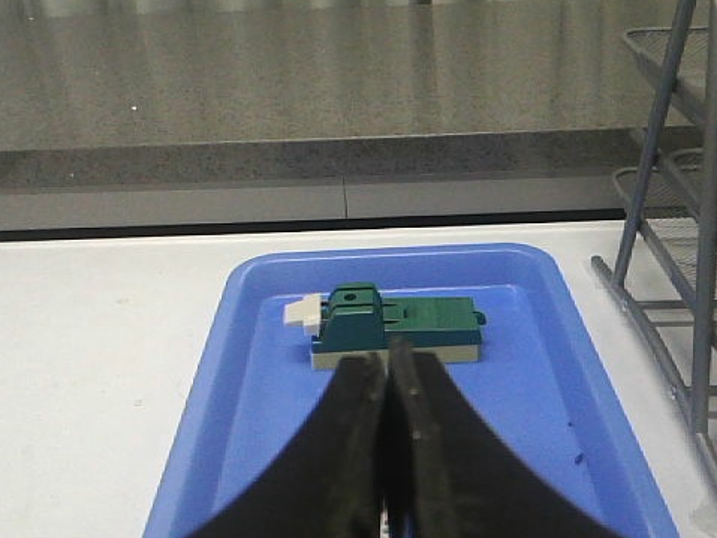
Of the pair point (608, 523) and point (523, 429), the one farther out is point (523, 429).
Depth-wise, point (365, 131) exceeds point (339, 442) by 0.578 meters.
Comparing point (362, 141) with point (680, 158), the nearer to the camera is point (680, 158).
The range from the camera to point (24, 309) is 0.617 meters.
